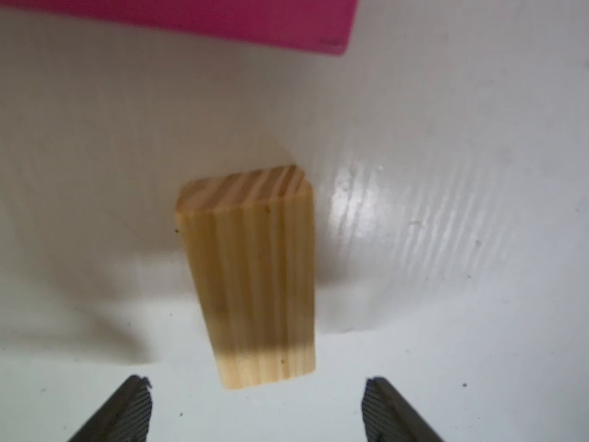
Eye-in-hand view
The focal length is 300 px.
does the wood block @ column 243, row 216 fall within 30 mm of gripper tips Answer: No
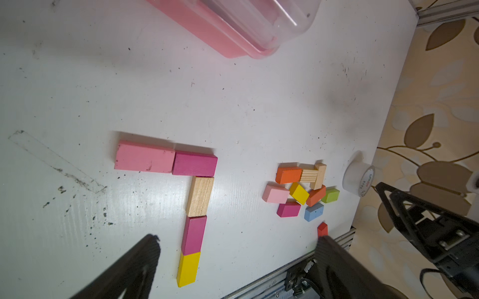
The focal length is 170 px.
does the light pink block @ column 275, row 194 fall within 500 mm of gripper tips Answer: Yes
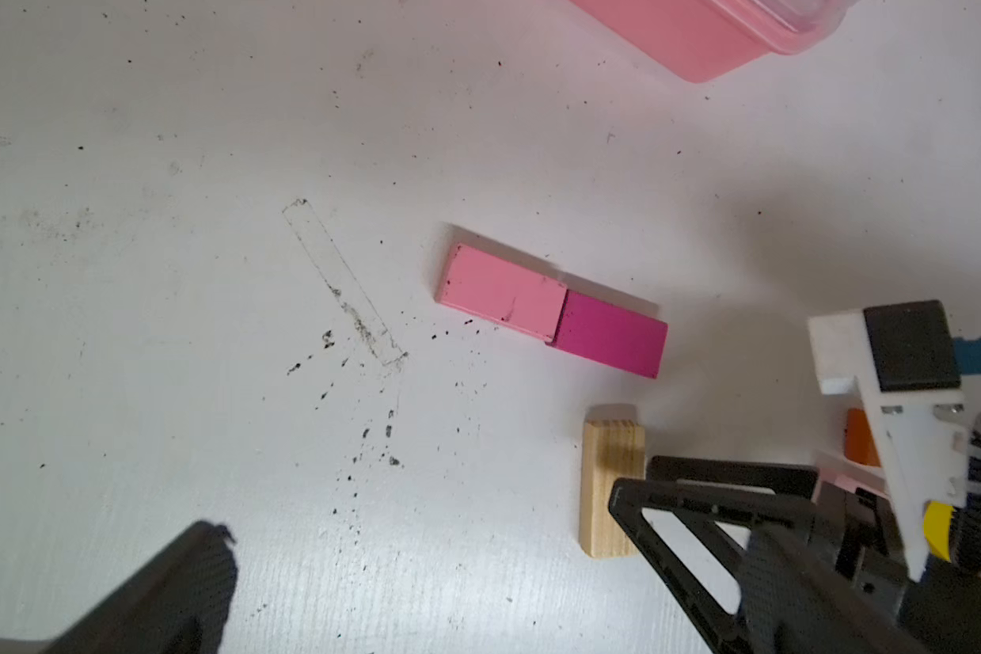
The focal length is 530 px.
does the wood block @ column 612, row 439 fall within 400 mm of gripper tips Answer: Yes
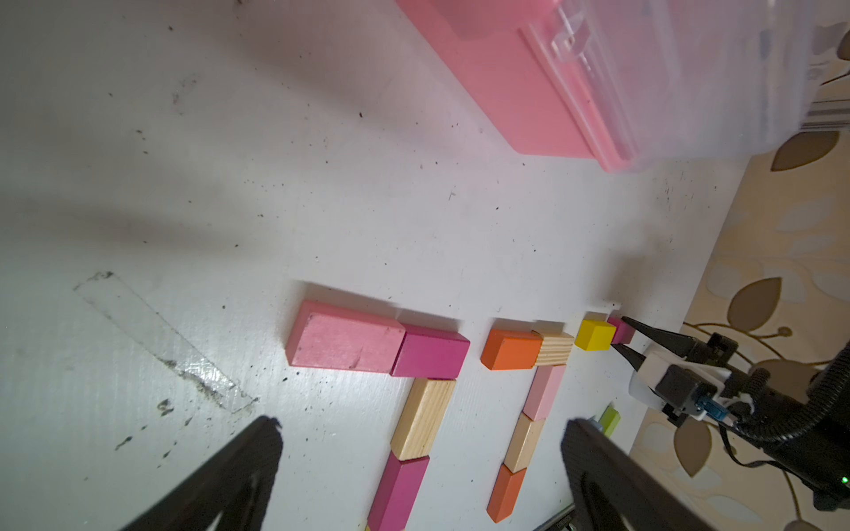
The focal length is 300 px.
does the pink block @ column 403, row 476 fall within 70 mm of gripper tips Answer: No
